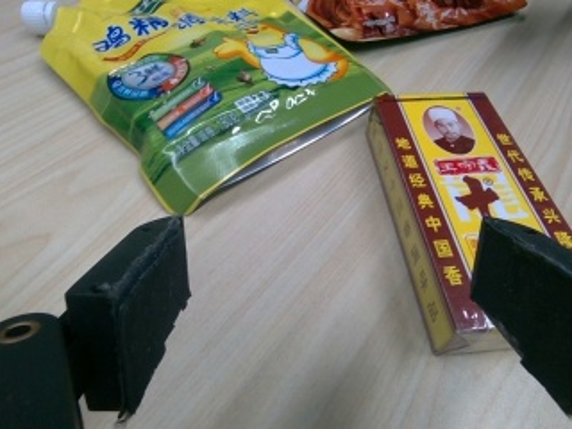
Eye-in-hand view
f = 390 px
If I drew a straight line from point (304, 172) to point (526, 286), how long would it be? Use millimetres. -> Around 127 millimetres.
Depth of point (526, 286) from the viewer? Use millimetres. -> Around 75 millimetres.
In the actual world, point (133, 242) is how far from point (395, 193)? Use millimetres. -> Around 117 millimetres.
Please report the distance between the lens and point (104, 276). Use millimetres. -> Around 67 millimetres.
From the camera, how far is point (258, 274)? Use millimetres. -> Around 158 millimetres.
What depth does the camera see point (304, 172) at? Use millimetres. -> Around 191 millimetres.
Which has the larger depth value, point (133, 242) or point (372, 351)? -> Point (372, 351).
